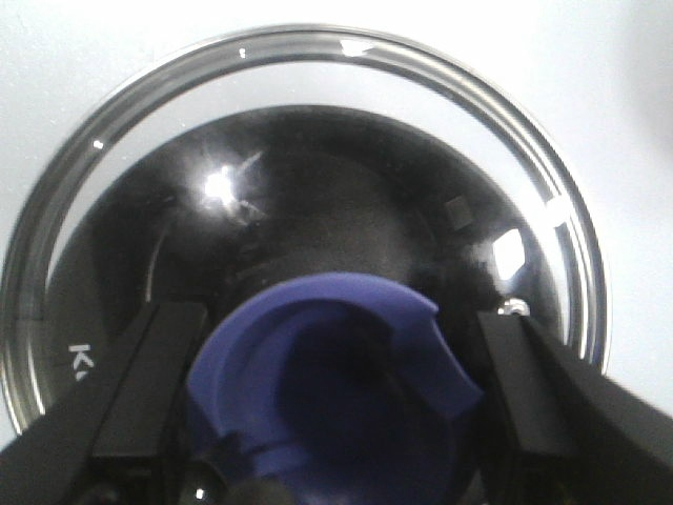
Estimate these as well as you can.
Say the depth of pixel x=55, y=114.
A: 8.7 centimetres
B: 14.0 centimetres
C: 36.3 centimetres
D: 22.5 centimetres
D: 22.5 centimetres
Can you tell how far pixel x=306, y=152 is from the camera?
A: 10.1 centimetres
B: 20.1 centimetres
B: 20.1 centimetres
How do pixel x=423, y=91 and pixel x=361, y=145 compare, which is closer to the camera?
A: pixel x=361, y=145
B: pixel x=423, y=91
A: pixel x=361, y=145
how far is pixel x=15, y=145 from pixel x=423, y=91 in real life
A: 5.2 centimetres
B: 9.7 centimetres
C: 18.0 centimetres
C: 18.0 centimetres
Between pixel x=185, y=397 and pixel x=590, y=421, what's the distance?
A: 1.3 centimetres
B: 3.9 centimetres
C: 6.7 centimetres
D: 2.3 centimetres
C: 6.7 centimetres
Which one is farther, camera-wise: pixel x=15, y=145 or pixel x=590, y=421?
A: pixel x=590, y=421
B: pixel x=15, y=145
B: pixel x=15, y=145
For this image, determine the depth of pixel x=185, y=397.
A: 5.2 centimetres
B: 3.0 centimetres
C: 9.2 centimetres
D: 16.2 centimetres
C: 9.2 centimetres
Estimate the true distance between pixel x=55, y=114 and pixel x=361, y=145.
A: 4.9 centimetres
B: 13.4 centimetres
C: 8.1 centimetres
B: 13.4 centimetres
